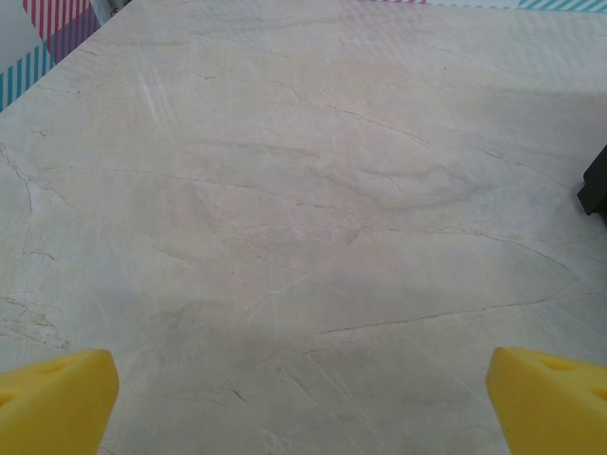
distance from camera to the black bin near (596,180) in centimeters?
18.0
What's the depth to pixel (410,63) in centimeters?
28.4
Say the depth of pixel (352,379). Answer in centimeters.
14.3
